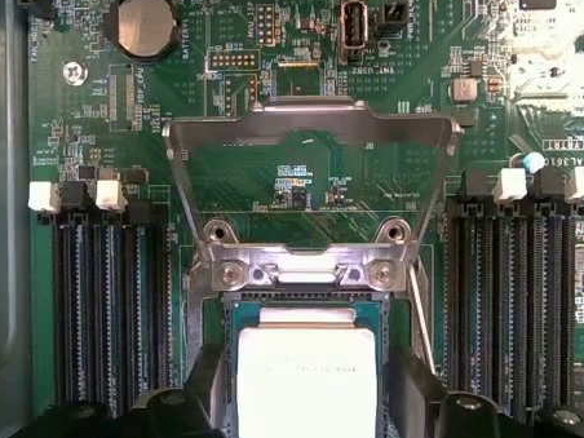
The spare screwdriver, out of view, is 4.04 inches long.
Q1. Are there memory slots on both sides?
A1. Yes, there are memory slots on the left and on the right.

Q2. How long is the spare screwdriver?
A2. 4.04 inches

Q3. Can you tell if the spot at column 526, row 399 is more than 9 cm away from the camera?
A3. yes

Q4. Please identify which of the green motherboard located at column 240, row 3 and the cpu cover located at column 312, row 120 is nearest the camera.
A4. Pretty sure it's the cpu cover.

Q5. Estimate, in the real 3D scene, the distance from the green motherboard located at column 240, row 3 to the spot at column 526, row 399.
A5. Straight line: 15.2 cm.

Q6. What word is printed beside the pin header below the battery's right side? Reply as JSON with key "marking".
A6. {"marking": "DEBUG"}

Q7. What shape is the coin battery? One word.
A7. Round

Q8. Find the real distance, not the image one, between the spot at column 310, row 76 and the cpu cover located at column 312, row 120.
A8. Looks like 6.3 cm.

